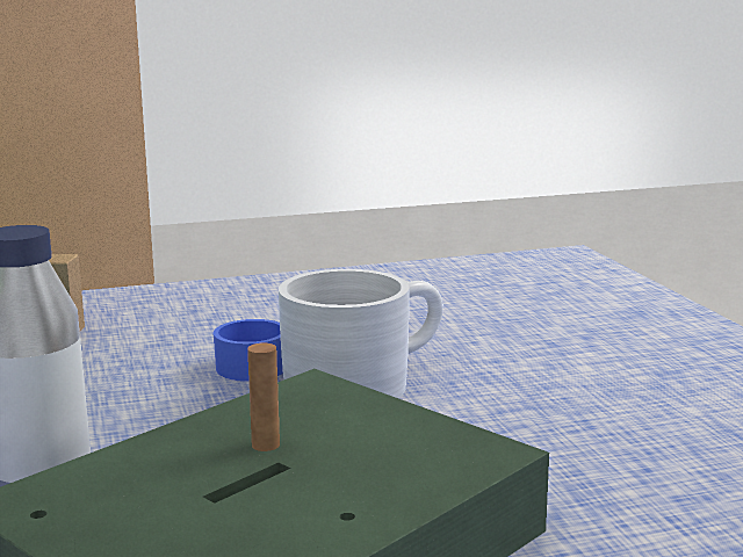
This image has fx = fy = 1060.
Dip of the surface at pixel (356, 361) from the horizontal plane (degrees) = 88
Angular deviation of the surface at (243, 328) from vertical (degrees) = 1
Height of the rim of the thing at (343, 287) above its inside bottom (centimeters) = 5.7
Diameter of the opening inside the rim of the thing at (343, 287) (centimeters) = 7.0
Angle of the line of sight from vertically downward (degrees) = 73
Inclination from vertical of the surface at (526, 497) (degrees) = 0
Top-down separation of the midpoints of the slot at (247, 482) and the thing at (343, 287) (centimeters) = 20.8
